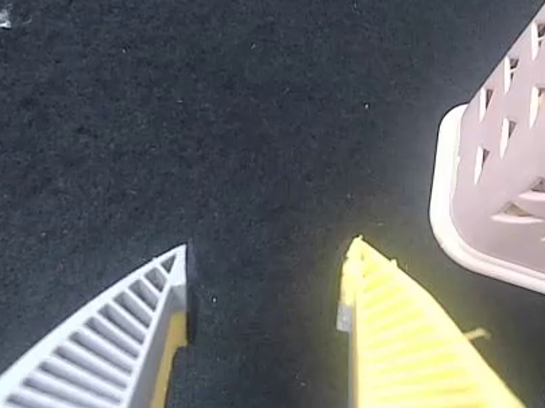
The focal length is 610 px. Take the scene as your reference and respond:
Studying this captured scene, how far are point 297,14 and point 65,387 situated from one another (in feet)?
0.620

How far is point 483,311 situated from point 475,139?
56mm

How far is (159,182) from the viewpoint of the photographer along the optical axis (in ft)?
0.650

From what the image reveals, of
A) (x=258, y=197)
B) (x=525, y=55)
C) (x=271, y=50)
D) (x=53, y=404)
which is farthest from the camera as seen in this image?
(x=271, y=50)

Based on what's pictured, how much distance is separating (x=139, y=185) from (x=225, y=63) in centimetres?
6.1

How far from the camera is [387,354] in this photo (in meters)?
0.099

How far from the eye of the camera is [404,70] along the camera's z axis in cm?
24.4

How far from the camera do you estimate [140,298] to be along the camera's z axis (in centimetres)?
11.9

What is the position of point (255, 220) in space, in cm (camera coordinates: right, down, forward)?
(-0.6, 0.5, 20.0)

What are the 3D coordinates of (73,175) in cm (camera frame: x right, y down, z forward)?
(-6.3, -0.9, 19.3)

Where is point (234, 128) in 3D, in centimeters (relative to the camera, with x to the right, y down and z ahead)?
(-1.4, -2.7, 21.4)

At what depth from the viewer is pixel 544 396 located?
0.634 ft

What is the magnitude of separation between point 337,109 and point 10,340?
134 millimetres

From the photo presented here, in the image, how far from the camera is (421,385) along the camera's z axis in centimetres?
9.5

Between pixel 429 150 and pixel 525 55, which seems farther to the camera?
pixel 429 150

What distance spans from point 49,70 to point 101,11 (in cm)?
3.3

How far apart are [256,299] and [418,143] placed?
3.48 inches

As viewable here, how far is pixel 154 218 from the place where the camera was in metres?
0.192

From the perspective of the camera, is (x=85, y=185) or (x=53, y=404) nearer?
(x=53, y=404)

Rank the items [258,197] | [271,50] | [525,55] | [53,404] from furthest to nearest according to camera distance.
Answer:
1. [271,50]
2. [258,197]
3. [525,55]
4. [53,404]

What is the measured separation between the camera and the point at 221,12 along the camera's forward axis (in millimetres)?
237

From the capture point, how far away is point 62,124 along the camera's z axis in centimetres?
20.0

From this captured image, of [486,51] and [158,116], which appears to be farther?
[486,51]
